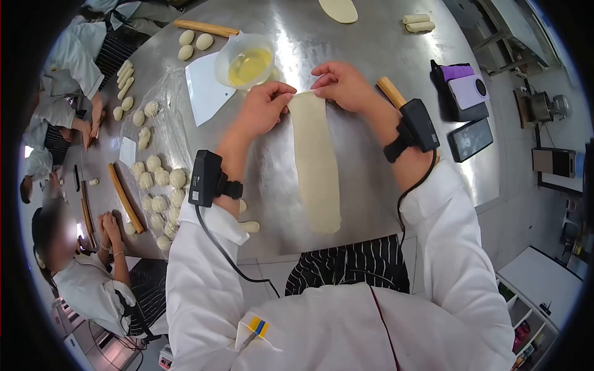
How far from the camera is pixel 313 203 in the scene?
383 mm

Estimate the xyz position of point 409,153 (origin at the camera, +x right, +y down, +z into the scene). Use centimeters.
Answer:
(14.4, -4.6, 24.5)

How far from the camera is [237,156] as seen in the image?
0.267 meters

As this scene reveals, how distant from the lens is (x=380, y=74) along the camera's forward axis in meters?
0.342

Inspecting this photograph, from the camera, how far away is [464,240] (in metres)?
0.175

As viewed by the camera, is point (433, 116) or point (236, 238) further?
point (433, 116)

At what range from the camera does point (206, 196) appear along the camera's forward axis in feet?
0.687

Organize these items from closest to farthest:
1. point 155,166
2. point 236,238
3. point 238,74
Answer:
point 236,238, point 238,74, point 155,166

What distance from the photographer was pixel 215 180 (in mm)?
223

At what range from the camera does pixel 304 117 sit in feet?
1.110

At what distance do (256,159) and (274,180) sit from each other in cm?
6.0

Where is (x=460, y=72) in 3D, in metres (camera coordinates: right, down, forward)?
(0.382, -0.286, 0.300)

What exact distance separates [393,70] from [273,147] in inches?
12.45

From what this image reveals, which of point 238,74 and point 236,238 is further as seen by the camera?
point 238,74

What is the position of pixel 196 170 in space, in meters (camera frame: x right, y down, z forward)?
(-0.140, -0.019, 0.208)

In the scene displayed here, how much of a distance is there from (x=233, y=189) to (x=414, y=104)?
28.4 cm

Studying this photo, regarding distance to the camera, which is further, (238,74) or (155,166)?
(155,166)

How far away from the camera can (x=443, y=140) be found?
35.6 cm

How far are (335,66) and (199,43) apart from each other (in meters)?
0.367

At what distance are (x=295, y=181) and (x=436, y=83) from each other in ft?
1.358

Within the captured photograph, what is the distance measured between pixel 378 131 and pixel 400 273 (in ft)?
1.206

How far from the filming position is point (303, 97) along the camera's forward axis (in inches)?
12.73

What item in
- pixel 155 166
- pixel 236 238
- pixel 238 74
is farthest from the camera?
pixel 155 166
